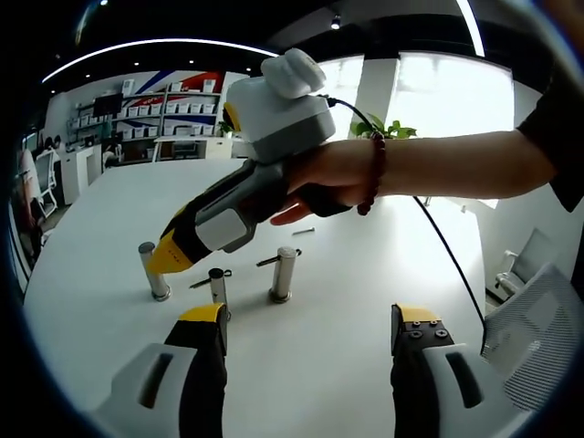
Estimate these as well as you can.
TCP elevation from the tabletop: 7.3 cm
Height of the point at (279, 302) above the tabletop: 0.0 cm
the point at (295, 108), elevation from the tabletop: 19.1 cm
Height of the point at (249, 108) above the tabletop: 18.7 cm
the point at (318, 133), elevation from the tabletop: 17.7 cm
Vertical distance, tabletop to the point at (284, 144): 16.6 cm
